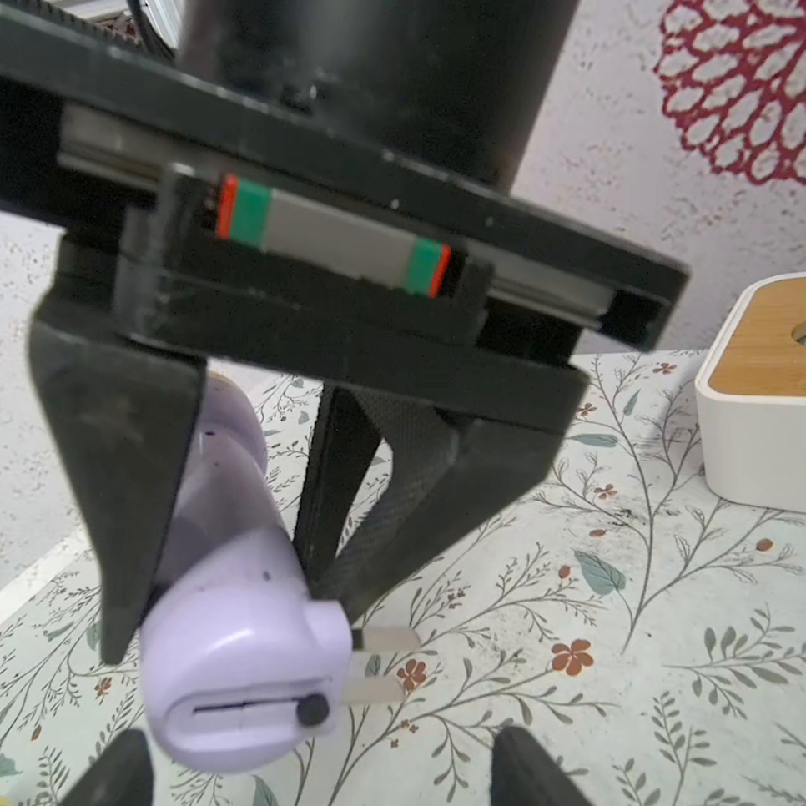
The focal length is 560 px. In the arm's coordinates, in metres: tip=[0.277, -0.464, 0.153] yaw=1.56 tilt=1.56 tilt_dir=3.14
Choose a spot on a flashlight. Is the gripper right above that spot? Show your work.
Flashlight: at (236, 678)
Going straight down, the gripper lands at: (331, 754)
Error right in the image: about -0.011 m
Error up in the image: about 0.005 m
Image right, in the arm's axes = (cos(yaw), sin(yaw)) = (cos(1.56), sin(1.56)) = (0.011, 1.000)
Image up, in the arm's axes = (-sin(yaw), cos(yaw)) = (-1.000, 0.011)
Move = error right * image right + error up * image up = -0.011 * (0.011, 1.000) + 0.005 * (-1.000, 0.011) = (-0.005, -0.011) m
New position = tip + move = (0.277, -0.464) + (-0.005, -0.011) = (0.272, -0.475) m
Distance to move = sqrt((-0.005)^2 + (-0.011)^2) = 0.012 m
Lined up (within 0.02 m)? 0.012 < 0.02, so yes
